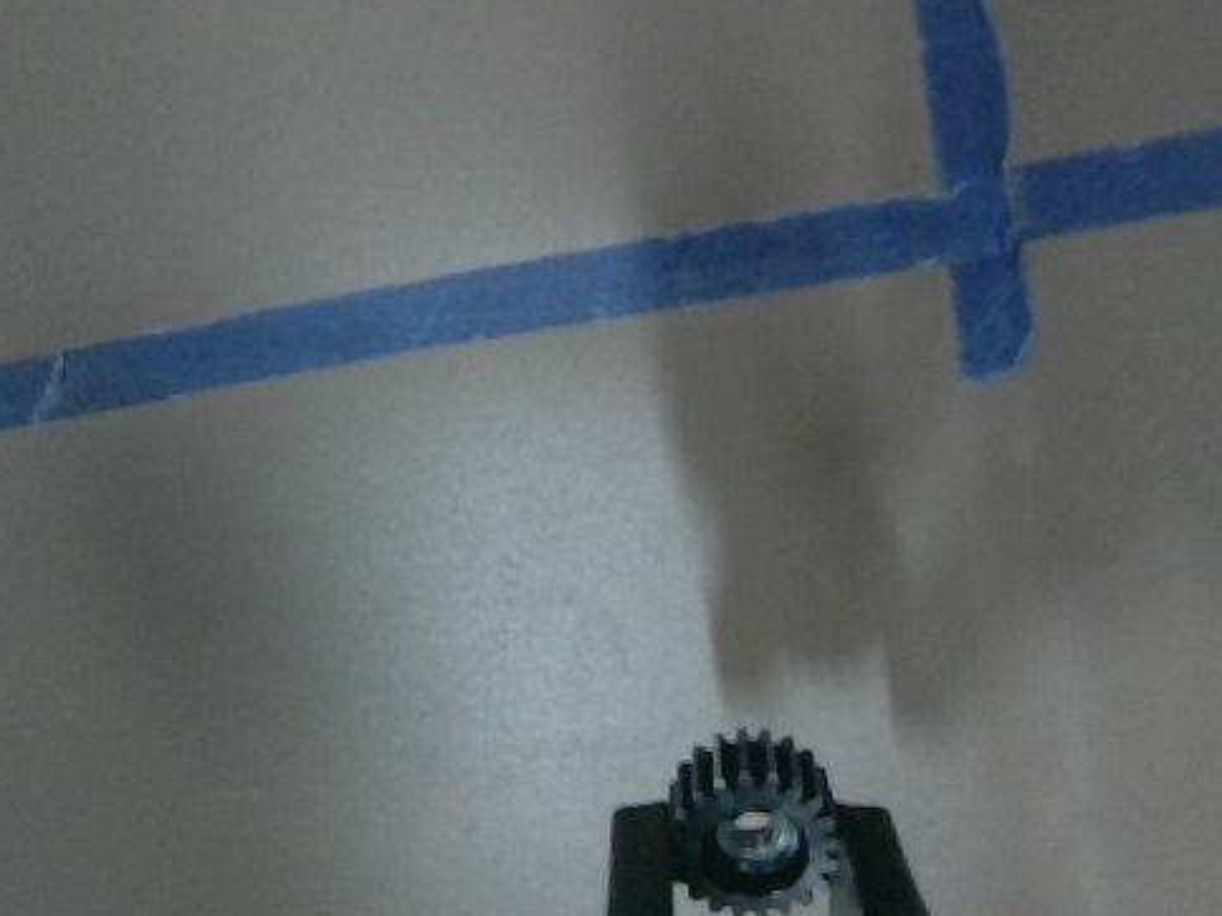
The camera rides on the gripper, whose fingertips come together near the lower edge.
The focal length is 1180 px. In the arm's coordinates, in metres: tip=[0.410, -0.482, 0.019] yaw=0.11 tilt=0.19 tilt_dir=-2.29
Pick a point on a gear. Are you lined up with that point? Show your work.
Gear: pixel (750, 800)
Going straight down, the gripper lands at: (749, 881)
Error right in the picture: about 0.000 m
Error up in the picture: about 0.013 m
Picture right, in the arm's axes = (cos(yaw), sin(yaw)) = (cos(0.11), sin(0.11)) = (0.994, 0.110)
Picture up, in the arm's axes = (-sin(yaw), cos(yaw)) = (-0.110, 0.994)
Move = error right * picture right + error up * picture up = 0.000 * (0.994, 0.110) + 0.013 * (-0.110, 0.994) = (-0.001, 0.013) m
New position = tip + move = (0.410, -0.482) + (-0.001, 0.013) = (0.409, -0.469) m
Length of the move = sqrt((-0.001)^2 + 0.013^2) = 0.013 m
Lined up (within 0.02 m)? 0.013 < 0.02, so yes
